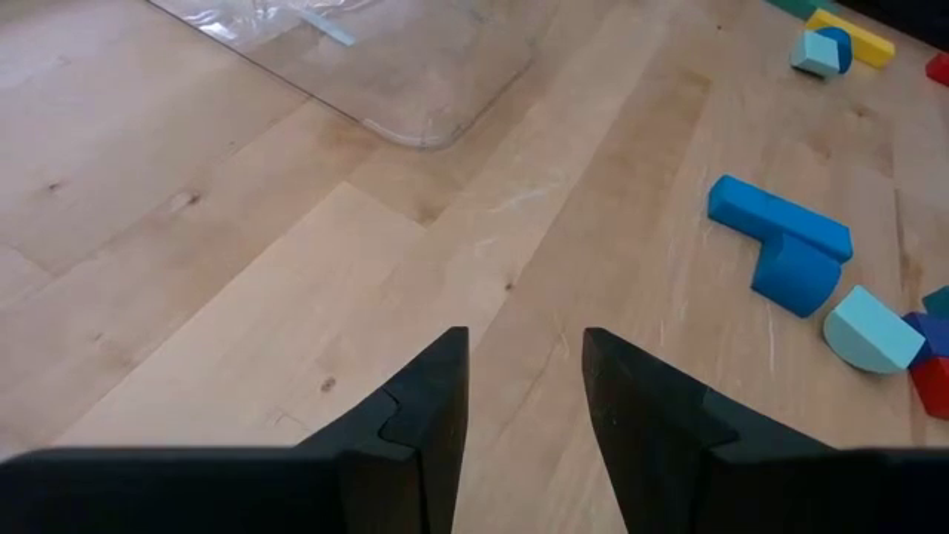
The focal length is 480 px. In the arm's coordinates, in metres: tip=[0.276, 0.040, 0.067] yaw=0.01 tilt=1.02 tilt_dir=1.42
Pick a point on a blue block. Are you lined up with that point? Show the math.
Blue block: pixel (746, 208)
Where the gripper would land if lowered straight down: (453, 451)
Offset right in the image ≈ 0.149 m
Offset up in the image ≈ 0.131 m
Image right, in the arm's axes = (cos(yaw), sin(yaw)) = (cos(0.01), sin(0.01)) = (1.000, 0.010)
Image up, in the arm's axes = (-sin(yaw), cos(yaw)) = (-0.010, 1.000)
Move = offset right * image right + offset up * image up = 0.149 * (1.000, 0.010) + 0.131 * (-0.010, 1.000) = (0.148, 0.132) m
Goal = tip + move = (0.276, 0.040) + (0.148, 0.132) = (0.424, 0.172) m
Distance to move = sqrt(0.148^2 + 0.132^2) = 0.198 m
Lined up (within 0.02 m)? 0.198 >= 0.02, so no
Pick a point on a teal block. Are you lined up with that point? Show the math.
Teal block: pixel (878, 343)
Where the gripper would land if lowered straight down: (453, 451)
Offset right in the image ≈ 0.189 m
Offset up in the image ≈ 0.053 m
Image right, in the arm's axes = (cos(yaw), sin(yaw)) = (cos(0.01), sin(0.01)) = (1.000, 0.010)
Image up, in the arm's axes = (-sin(yaw), cos(yaw)) = (-0.010, 1.000)
Move = offset right * image right + offset up * image up = 0.189 * (1.000, 0.010) + 0.053 * (-0.010, 1.000) = (0.188, 0.055) m
Goal = tip + move = (0.276, 0.040) + (0.188, 0.055) = (0.464, 0.095) m
Distance to move = sqrt(0.188^2 + 0.055^2) = 0.196 m
Lined up (within 0.02 m)? 0.196 >= 0.02, so no
